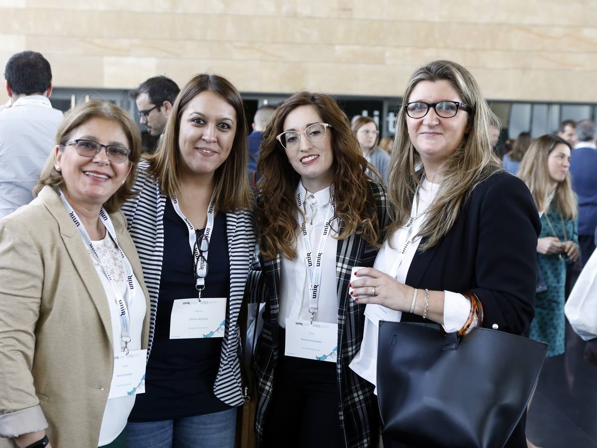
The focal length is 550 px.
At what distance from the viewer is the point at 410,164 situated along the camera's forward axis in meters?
2.21

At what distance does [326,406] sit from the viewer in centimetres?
215

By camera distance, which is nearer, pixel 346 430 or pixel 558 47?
pixel 346 430

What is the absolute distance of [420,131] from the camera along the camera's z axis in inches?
77.9

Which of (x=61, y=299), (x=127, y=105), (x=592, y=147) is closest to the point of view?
(x=61, y=299)

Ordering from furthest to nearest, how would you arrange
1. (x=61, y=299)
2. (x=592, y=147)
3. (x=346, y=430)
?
(x=592, y=147)
(x=346, y=430)
(x=61, y=299)

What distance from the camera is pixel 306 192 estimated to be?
2396 mm

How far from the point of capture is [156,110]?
14.5 ft

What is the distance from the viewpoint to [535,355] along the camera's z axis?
160cm

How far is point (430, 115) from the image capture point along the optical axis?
1942 mm

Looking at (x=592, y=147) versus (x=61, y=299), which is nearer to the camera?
(x=61, y=299)

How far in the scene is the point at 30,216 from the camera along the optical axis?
5.25 ft

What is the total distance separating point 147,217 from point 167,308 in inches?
14.0

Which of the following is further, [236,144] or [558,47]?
[558,47]

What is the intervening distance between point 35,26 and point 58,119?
296 inches

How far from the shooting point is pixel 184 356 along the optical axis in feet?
6.78

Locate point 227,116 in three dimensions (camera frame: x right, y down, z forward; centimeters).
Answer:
(-28, -43, 218)

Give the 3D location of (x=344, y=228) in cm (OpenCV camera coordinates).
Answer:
(18, 2, 221)

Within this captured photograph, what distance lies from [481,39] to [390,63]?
6.06 feet

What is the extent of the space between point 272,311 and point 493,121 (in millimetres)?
1135

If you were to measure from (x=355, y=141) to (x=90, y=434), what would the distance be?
151cm

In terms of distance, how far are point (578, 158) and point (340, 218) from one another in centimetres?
562

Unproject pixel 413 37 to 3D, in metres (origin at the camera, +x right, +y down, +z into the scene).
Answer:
(2.24, -3.66, 10.83)
